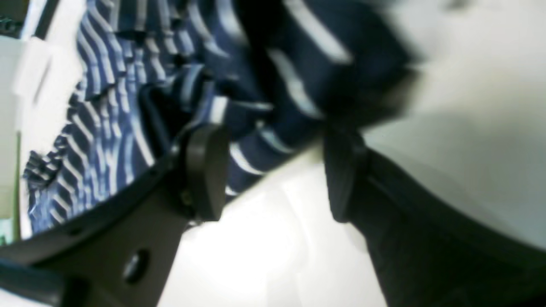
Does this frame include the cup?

no

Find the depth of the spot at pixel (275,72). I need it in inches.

5.6 in

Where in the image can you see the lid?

not found

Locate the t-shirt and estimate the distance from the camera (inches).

(257,106), 5.7 in

